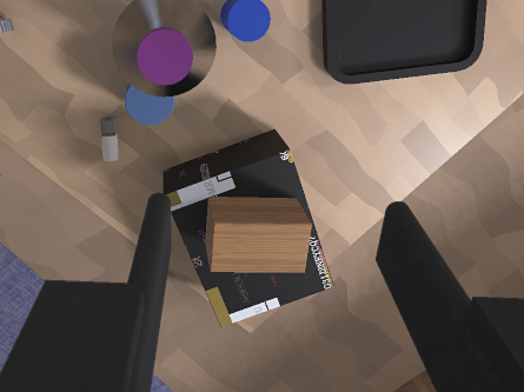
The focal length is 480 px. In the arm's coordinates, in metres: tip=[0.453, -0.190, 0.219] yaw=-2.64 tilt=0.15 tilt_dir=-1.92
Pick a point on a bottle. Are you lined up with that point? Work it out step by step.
Bottle: pixel (164, 44)
Going straight down, the gripper lands at: (202, 69)
Error right in the picture ≈ -0.024 m
Error up in the picture ≈ 0.020 m
Picture right, in the arm's axes = (cos(yaw), sin(yaw)) = (cos(-2.64), sin(-2.64)) = (-0.877, -0.481)
Picture up, in the arm's axes = (-sin(yaw), cos(yaw)) = (0.481, -0.877)
Move = error right × picture right + error up × picture up = -0.024 × (-0.877, -0.481) + 0.020 × (0.481, -0.877) = (0.031, -0.006) m
Target = tip + move = (0.453, -0.190) + (0.031, -0.006) = (0.484, -0.196) m
Length of the move = √(0.031² + (-0.006)²) = 0.032 m
Lined up (within 0.02 m)? 0.032 ≥ 0.02, so no
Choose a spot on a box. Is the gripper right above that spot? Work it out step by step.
Box: pixel (244, 178)
Going straight down, the gripper lands at: (202, 69)
Error right in the picture ≈ 0.041 m
Error up in the picture ≈ -0.099 m
Picture right, in the arm's axes = (cos(yaw), sin(yaw)) = (cos(-2.64), sin(-2.64)) = (-0.877, -0.481)
Picture up, in the arm's axes = (-sin(yaw), cos(yaw)) = (0.481, -0.877)
Move = error right × picture right + error up × picture up = 0.041 × (-0.877, -0.481) + (-0.099) × (0.481, -0.877) = (-0.084, 0.067) m
Target = tip + move = (0.453, -0.190) + (-0.084, 0.067) = (0.369, -0.123) m
Length of the move = √((-0.084)² + 0.067²) = 0.107 m
Lined up (within 0.02 m)? 0.107 ≥ 0.02, so no
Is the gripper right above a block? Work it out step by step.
Block: pixel (257, 234)
Going straight down, the gripper lands at: (202, 69)
Error right in the picture ≈ 0.045 m
Error up in the picture ≈ -0.125 m
Picture right, in the arm's axes = (cos(yaw), sin(yaw)) = (cos(-2.64), sin(-2.64)) = (-0.877, -0.481)
Picture up, in the arm's axes = (-sin(yaw), cos(yaw)) = (0.481, -0.877)
Move = error right × picture right + error up × picture up = 0.045 × (-0.877, -0.481) + (-0.125) × (0.481, -0.877) = (-0.100, 0.088) m
Target = tip + move = (0.453, -0.190) + (-0.100, 0.088) = (0.353, -0.102) m
Length of the move = √((-0.100)² + 0.088²) = 0.133 m
Lined up (within 0.02 m)? 0.133 ≥ 0.02, so no
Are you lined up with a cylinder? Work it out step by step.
Cylinder: pixel (245, 18)
Going straight down, the gripper lands at: (202, 69)
Error right in the picture ≈ 0.036 m
Error up in the picture ≈ 0.027 m
Picture right, in the arm's axes = (cos(yaw), sin(yaw)) = (cos(-2.64), sin(-2.64)) = (-0.877, -0.481)
Picture up, in the arm's axes = (-sin(yaw), cos(yaw)) = (0.481, -0.877)
Move = error right × picture right + error up × picture up = 0.036 × (-0.877, -0.481) + 0.027 × (0.481, -0.877) = (-0.019, -0.041) m
Target = tip + move = (0.453, -0.190) + (-0.019, -0.041) = (0.434, -0.231) m
Length of the move = √((-0.019)² + (-0.041)²) = 0.045 m
Lined up (within 0.02 m)? 0.045 ≥ 0.02, so no
